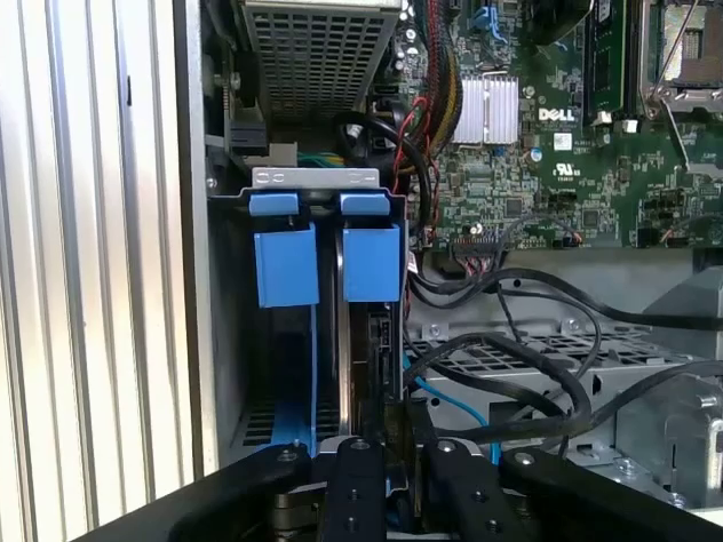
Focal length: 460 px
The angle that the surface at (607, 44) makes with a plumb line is 16 deg.
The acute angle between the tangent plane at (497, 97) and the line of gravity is 86 deg.
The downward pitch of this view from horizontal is 82 deg.
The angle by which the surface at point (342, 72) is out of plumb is 2 deg.
